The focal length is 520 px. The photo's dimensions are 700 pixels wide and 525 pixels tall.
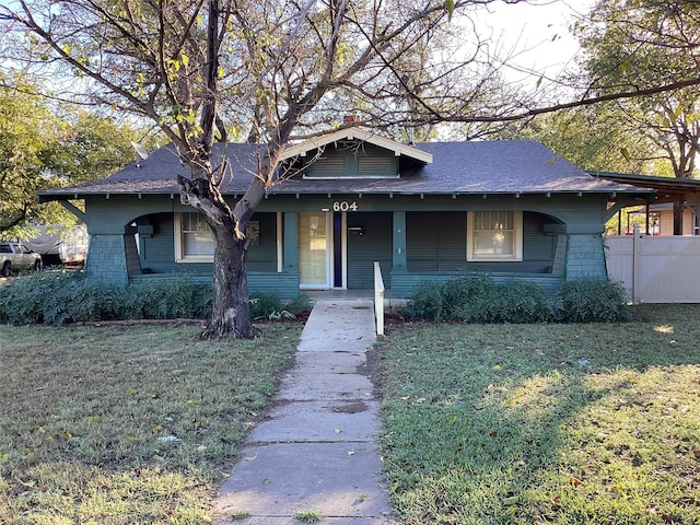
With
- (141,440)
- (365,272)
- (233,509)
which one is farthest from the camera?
(365,272)

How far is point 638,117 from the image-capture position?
1762 cm

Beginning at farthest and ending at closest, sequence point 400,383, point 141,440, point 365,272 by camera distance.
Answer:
1. point 365,272
2. point 400,383
3. point 141,440

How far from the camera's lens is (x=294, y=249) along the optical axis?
12016 millimetres

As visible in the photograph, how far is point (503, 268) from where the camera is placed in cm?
1337

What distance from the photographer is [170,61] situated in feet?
22.1

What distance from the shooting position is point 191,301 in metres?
10.9

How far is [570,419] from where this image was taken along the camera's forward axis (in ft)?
15.2

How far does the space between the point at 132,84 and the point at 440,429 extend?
24.8 ft

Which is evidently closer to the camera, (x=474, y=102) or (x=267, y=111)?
(x=474, y=102)

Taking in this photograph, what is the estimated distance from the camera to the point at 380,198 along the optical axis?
38.5 feet

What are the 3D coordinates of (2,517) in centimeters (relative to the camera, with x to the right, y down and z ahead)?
(-209, 154, 313)

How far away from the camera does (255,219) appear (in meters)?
13.9

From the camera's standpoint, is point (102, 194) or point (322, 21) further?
point (102, 194)

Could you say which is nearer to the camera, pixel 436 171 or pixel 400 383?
pixel 400 383

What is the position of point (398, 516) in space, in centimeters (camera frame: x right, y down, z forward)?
(29, 154, 315)

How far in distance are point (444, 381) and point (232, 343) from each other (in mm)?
3793

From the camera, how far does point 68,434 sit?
439 cm

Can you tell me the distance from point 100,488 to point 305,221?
1088cm

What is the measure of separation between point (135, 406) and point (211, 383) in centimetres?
101

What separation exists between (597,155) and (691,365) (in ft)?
52.0

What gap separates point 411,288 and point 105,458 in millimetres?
8263

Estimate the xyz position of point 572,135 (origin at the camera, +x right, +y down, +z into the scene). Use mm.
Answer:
(8028, -4596, 18766)
